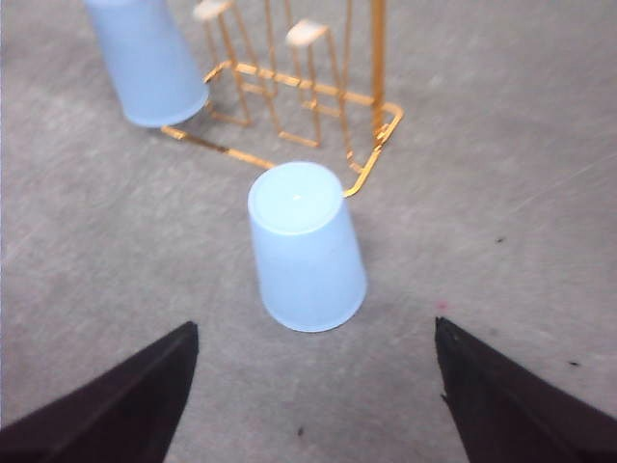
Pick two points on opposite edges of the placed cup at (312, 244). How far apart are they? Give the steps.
True span: about 6.5 cm
Edge pixels: (255, 259), (355, 234)
Span in pixels = sqrt((355 - 255)^2 + (259 - 234)^2) = 103 px
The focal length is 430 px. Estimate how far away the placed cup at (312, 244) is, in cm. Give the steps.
Distance from the camera = focal length * true span / span in pixels = 430 * 6.5 / 103 = 27.1 cm
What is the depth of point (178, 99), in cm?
39.2
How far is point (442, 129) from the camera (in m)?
0.425
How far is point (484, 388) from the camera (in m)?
0.096
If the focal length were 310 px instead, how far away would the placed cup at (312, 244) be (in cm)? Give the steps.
Distance from the camera = focal length * true span / span in pixels = 310 * 6.5 / 103 = 19.6 cm
